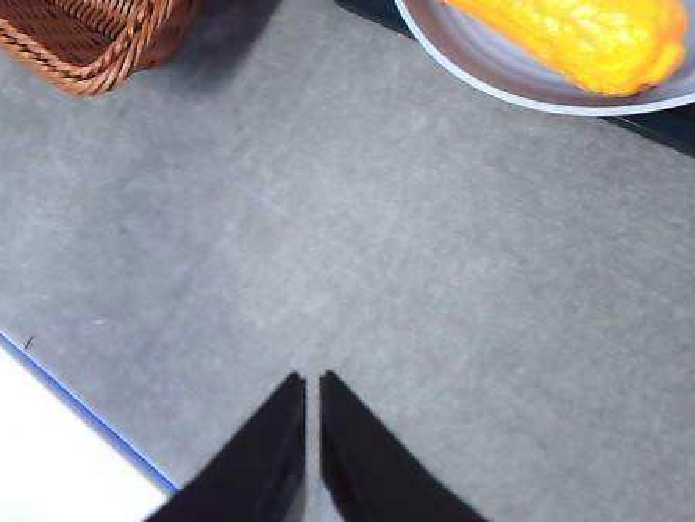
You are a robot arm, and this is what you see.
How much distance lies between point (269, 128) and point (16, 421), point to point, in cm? Around 21.8 centimeters, point to point.
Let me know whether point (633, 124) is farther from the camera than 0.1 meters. Yes
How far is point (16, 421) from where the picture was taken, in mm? Looks like 394 millimeters.
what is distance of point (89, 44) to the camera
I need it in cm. 37.6 centimeters, roughly.
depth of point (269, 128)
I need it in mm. It's 362 millimeters away.
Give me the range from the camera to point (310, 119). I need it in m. 0.355 meters, roughly.
